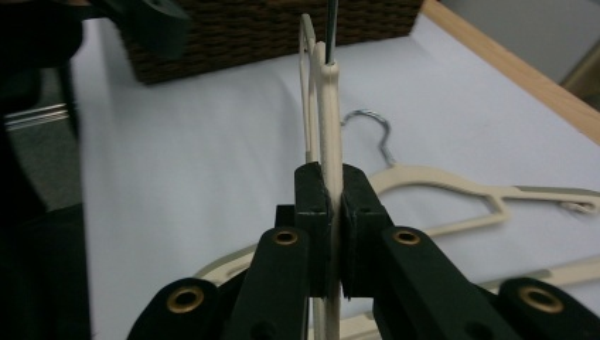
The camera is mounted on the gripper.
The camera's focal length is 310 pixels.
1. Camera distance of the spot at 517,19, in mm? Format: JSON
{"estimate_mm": 1256}
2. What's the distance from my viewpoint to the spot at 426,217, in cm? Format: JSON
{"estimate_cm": 26.3}
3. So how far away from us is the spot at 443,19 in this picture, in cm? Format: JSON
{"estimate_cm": 51.7}
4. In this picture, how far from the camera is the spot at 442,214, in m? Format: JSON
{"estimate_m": 0.266}
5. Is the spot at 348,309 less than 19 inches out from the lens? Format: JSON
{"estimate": true}
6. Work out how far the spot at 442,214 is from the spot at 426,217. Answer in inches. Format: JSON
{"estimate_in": 0.6}
